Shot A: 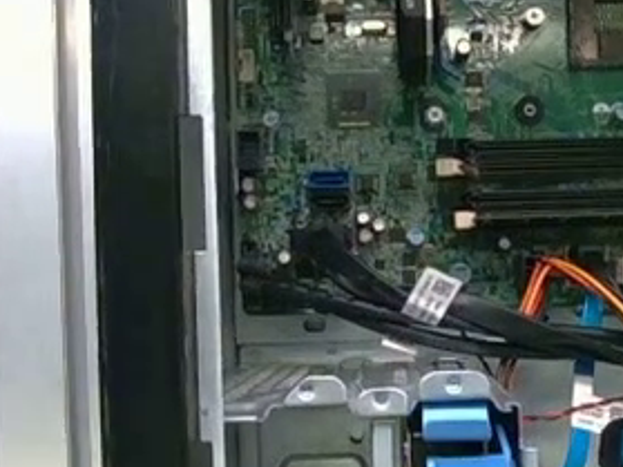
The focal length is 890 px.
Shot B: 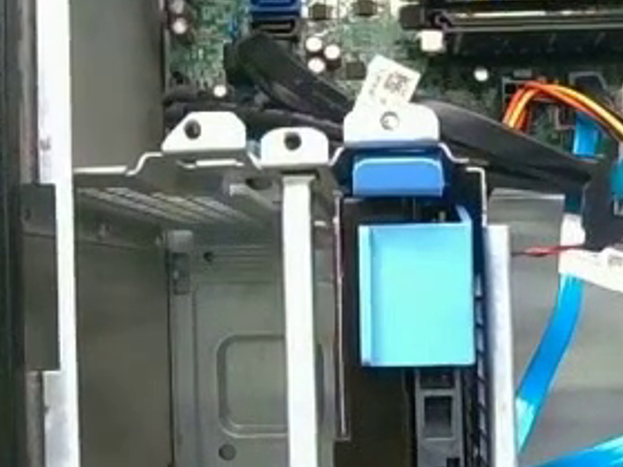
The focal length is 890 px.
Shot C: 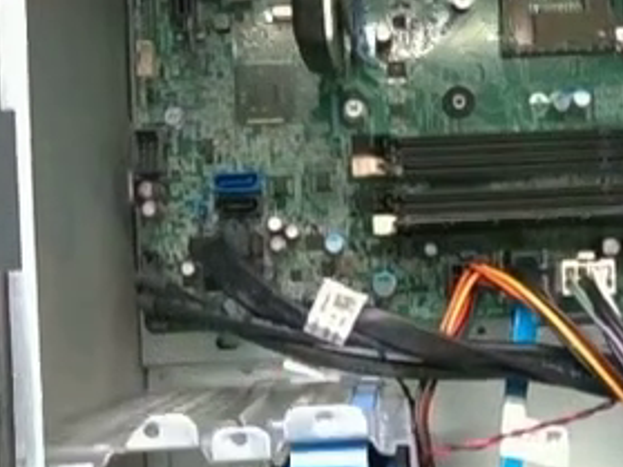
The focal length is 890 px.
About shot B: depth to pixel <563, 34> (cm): 28.0
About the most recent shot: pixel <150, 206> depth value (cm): 32.5
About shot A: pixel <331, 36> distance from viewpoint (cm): 36.5
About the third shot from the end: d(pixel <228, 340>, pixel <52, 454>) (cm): 10.1
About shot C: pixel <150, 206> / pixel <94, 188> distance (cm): 3.4
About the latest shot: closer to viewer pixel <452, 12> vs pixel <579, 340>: pixel <579, 340>
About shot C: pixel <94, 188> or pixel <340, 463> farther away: pixel <94, 188>
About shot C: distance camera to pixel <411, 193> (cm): 31.4
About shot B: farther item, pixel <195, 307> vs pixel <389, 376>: pixel <195, 307>
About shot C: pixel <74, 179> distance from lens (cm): 27.5
